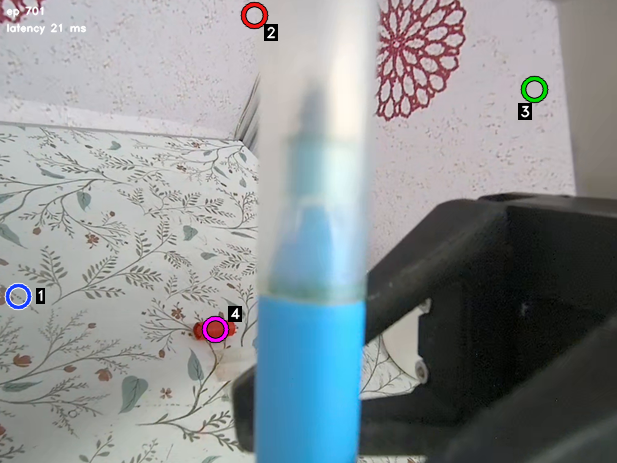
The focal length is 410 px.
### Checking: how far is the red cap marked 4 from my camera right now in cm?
around 39.2 cm

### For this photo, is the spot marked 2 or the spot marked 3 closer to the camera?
the spot marked 3

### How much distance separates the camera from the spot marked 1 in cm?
around 32.6 cm

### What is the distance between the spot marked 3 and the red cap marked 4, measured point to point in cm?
around 51.8 cm

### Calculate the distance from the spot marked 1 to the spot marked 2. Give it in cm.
around 55.5 cm

